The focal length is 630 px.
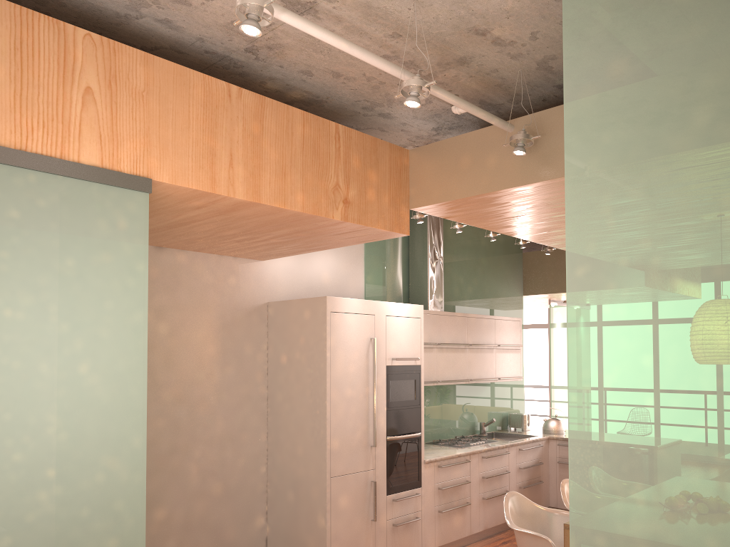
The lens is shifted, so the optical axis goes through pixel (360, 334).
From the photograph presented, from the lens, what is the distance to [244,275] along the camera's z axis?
16.8 feet

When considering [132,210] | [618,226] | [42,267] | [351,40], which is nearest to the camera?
[618,226]

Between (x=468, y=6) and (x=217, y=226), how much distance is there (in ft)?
6.26

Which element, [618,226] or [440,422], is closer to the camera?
[618,226]

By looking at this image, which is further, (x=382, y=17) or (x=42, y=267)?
(x=382, y=17)

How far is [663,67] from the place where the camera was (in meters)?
2.07

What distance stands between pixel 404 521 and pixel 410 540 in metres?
0.20

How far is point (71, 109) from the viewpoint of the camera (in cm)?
259

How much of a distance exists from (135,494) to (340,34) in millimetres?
2371

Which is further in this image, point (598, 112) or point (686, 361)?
point (598, 112)

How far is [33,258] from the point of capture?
2.47 m

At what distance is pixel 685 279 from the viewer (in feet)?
6.59

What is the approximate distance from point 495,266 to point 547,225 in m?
3.16

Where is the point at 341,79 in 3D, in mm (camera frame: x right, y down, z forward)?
(-109, -1455, 3585)

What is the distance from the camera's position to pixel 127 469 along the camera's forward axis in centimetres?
273

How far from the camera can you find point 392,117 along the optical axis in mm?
4152

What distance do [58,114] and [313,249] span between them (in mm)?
2340

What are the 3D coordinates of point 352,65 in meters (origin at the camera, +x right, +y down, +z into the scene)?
(-0.04, -1.46, 3.41)

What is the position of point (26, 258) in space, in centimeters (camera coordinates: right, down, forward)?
(-130, -30, 245)

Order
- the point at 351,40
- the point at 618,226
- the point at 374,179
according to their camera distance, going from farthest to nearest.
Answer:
the point at 374,179, the point at 351,40, the point at 618,226

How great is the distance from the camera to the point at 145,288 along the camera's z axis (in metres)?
2.81

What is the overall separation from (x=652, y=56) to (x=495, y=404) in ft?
19.6

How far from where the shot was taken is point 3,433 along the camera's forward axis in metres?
2.38
